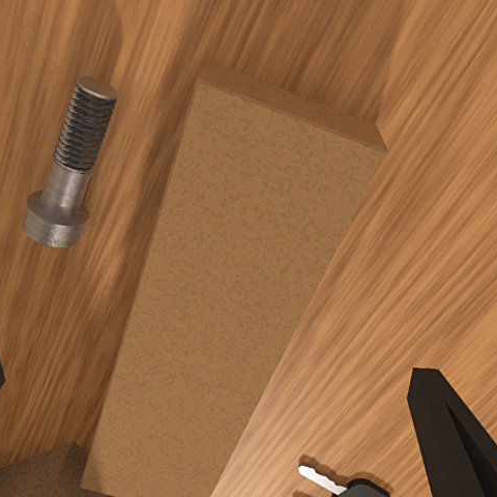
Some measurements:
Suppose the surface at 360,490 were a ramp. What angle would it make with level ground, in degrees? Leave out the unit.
1
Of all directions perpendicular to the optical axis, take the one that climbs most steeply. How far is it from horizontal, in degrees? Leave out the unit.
31
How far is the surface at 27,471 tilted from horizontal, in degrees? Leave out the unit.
90
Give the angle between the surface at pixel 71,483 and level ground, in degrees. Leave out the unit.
90
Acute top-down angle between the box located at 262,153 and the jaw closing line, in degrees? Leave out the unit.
72
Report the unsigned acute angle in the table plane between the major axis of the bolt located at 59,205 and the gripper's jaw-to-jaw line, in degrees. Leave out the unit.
65
